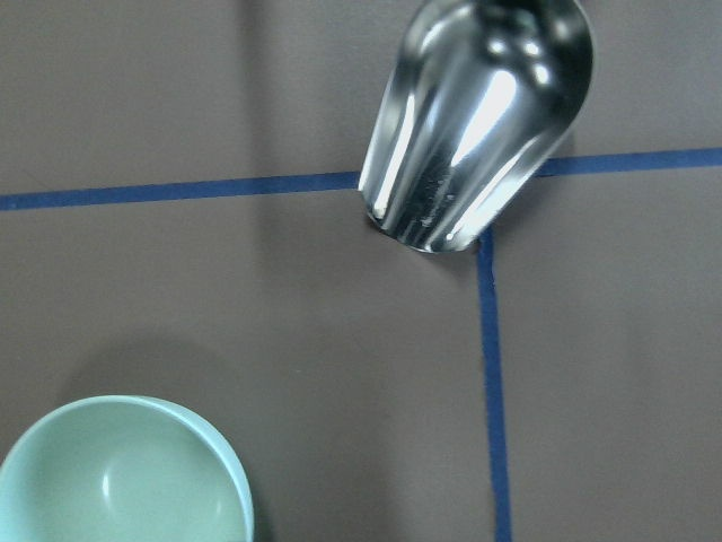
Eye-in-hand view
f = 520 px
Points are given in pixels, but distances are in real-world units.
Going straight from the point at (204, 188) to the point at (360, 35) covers 131 millimetres.
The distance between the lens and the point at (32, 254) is 324 millimetres.
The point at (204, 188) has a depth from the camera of 316 millimetres.
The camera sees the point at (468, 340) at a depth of 302 millimetres.
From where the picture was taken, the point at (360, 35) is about 311 millimetres away.
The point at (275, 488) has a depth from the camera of 309 millimetres.
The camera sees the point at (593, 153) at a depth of 299 millimetres.
